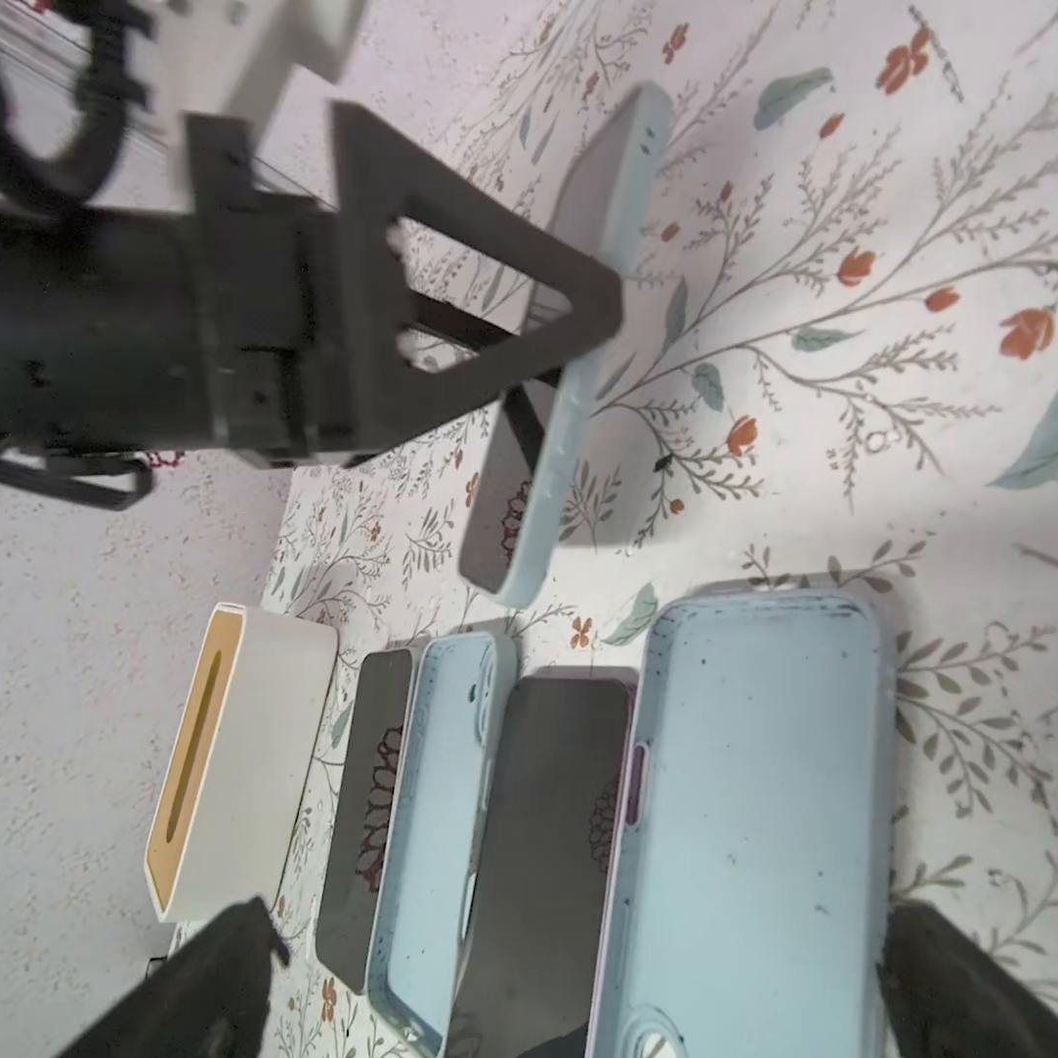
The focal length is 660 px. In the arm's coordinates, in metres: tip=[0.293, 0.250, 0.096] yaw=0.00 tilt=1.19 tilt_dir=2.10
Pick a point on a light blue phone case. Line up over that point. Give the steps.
Light blue phone case: pixel (652, 128)
Going straight down, the gripper lands at: (872, 945)
Gap right in the picture ≈ 0.008 m, ignoring height (the point only appears left of the landing spot because of the viewpoint)
Gap up in the picture ≈ 0.188 m
Picture right, in the arm's axes = (cos(yaw), sin(yaw)) = (cos(0.00), sin(0.00)) = (1.000, 0.000)
Picture up, in the arm's axes = (-sin(yaw), cos(yaw)) = (0.000, 1.000)
Move = gap right × picture right + gap up × picture up = 0.008 × (1.000, 0.000) + 0.188 × (0.000, 1.000) = (0.008, 0.188) m
Target = tip + move = (0.293, 0.250) + (0.008, 0.188) = (0.301, 0.438) m
Distance to move = √(0.008² + 0.188²) = 0.188 m
Lined up before the move (within 0.02 m)? 0.188 ≥ 0.02, so no
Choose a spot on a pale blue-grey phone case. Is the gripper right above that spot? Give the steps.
Pale blue-grey phone case: pixel (742, 925)
Going straight down, the gripper lands at: (872, 945)
Gap right in the picture ≈ -0.034 m
Gap up in the picture ≈ 0.004 m
Picture right, in the arm's axes = (cos(yaw), sin(yaw)) = (cos(0.00), sin(0.00)) = (1.000, 0.000)
Picture up, in the arm's axes = (-sin(yaw), cos(yaw)) = (0.000, 1.000)
Move = gap right × picture right + gap up × picture up = -0.034 × (1.000, 0.000) + 0.004 × (0.000, 1.000) = (-0.034, 0.004) m
Target = tip + move = (0.293, 0.250) + (-0.034, 0.004) = (0.259, 0.254) m
Distance to move = √((-0.034)² + 0.004²) = 0.034 m
Lined up (within 0.02 m)? 0.034 ≥ 0.02, so no
